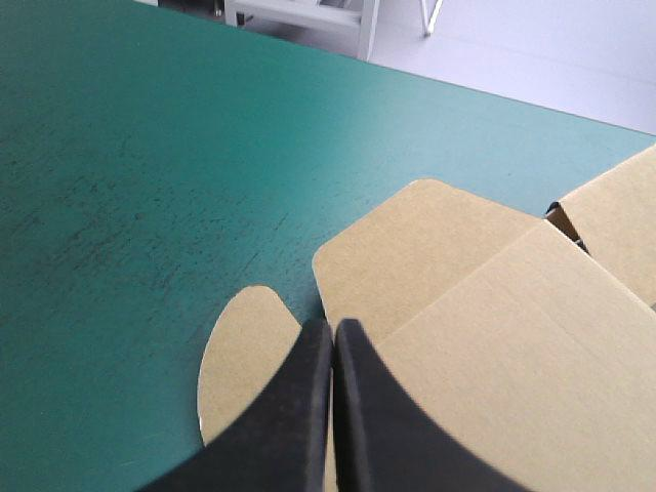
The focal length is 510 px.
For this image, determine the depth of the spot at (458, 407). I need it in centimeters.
31.4 cm
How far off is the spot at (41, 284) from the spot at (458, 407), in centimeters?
33.2 cm
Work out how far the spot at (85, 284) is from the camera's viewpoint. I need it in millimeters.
415 mm
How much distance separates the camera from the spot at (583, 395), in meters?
0.304 m
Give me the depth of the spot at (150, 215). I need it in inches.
18.4 in
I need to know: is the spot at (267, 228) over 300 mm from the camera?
Yes
